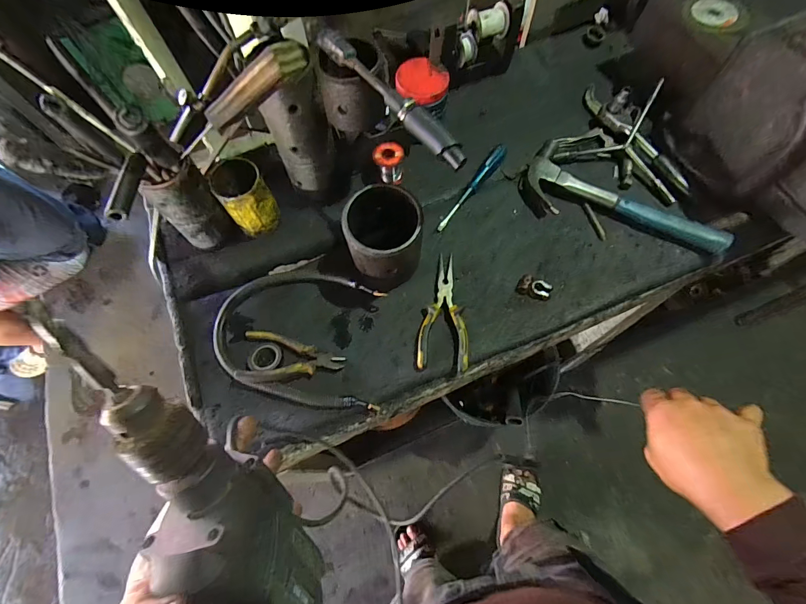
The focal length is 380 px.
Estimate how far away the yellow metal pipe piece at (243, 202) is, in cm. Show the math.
Opposite edges: (223, 159), (265, 233)
Physical size parallel to the image plane ~ 13.7 cm
Size in the image = sqrt((265 - 223)**2 + (233 - 159)**2) = 85 px
Depth = focal length * physical size / size in the image = 380 * 13.7 / 85 = 61.2 cm
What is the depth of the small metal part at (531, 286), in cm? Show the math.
Opposite edges: (517, 282), (551, 295)
Physical size parallel to the image plane ~ 5.7 cm
Size in the image = sqrt((551 - 517)**2 + (295 - 282)**2) = 36 px
Depth = focal length * physical size / size in the image = 380 * 5.7 / 36 = 60.2 cm
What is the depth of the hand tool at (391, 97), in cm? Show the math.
Opposite edges: (318, 33), (465, 164)
Physical size parallel to the image plane ~ 23.4 cm
Size in the image = sqrt((465 - 318)**2 + (164 - 33)**2) = 197 px
Depth = focal length * physical size / size in the image = 380 * 23.4 / 197 = 45.1 cm
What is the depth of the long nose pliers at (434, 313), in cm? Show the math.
Opposite edges: (451, 255), (418, 371)
Physical size parallel to the image plane ~ 19.1 cm
Size in the image = sqrt((451 - 418)**2 + (371 - 255)**2) = 121 px
Depth = focal length * physical size / size in the image = 380 * 19.1 / 121 = 60.0 cm
